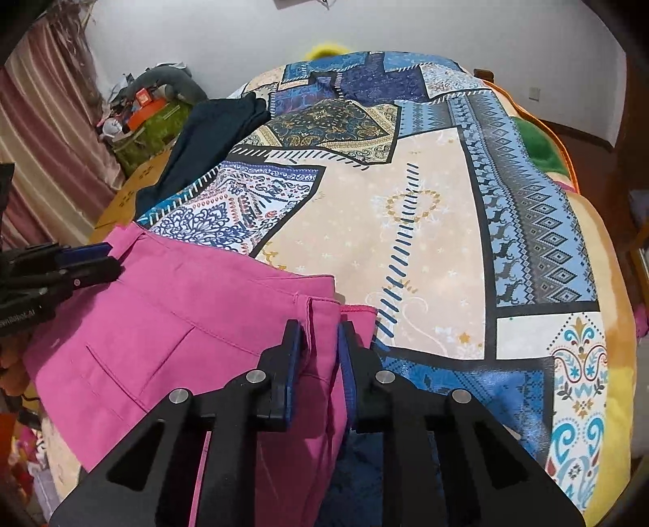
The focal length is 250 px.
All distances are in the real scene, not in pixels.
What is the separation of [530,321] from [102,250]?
1.044ft

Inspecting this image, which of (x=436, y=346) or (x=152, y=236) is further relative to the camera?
(x=152, y=236)

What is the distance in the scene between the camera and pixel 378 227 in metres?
0.210

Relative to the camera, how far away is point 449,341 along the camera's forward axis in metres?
0.127

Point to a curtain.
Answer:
(37,142)

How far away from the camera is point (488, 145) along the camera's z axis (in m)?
0.222

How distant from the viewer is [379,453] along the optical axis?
0.301ft

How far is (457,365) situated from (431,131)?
30.6 cm

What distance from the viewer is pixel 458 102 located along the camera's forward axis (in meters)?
0.293

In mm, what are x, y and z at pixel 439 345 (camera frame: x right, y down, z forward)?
(70, 44, 127)

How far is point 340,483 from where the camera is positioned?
0.086 meters

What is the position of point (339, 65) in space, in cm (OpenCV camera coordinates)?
(6.0, -55.4, 51.4)

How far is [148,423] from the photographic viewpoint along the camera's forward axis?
0.050 metres

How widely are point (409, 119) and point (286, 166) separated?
0.214m

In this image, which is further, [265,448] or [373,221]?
[373,221]

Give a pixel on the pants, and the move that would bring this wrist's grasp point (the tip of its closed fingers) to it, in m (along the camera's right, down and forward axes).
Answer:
(183, 316), offset (-0.077, -0.010, -0.004)

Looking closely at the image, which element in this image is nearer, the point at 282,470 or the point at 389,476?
the point at 389,476

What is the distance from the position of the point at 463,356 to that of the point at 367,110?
1.236 ft

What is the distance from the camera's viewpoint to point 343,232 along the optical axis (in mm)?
212
